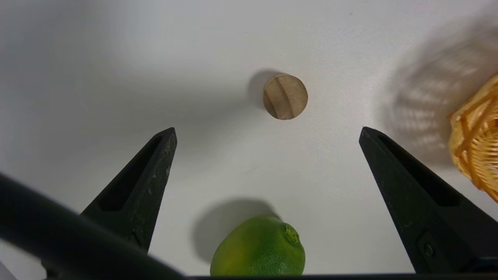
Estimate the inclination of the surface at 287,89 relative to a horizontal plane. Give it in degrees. 1
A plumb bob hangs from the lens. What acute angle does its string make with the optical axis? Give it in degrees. 16
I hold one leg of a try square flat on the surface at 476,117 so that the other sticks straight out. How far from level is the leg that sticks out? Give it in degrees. 23
